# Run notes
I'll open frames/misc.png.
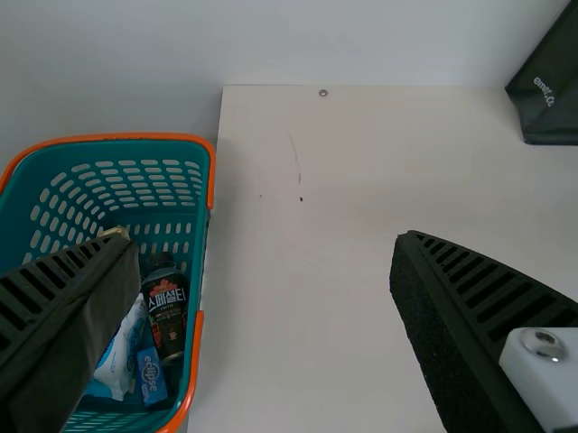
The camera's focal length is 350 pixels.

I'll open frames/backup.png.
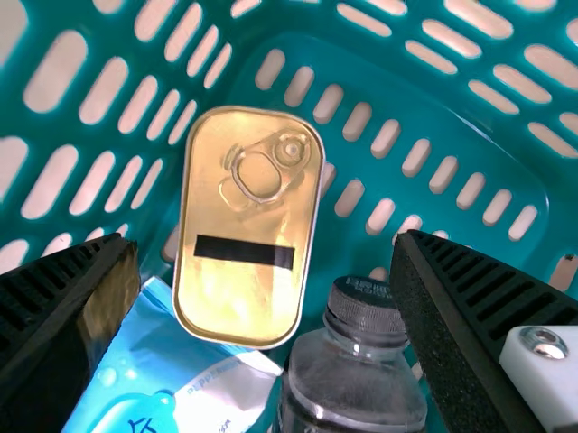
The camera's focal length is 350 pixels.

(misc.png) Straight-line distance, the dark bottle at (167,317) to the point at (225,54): 406mm.
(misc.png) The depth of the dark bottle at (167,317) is 495mm.
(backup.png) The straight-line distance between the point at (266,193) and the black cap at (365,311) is 65mm.
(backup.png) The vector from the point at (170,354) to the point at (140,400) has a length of 23mm.
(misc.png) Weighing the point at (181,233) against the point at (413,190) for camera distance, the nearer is the point at (413,190).
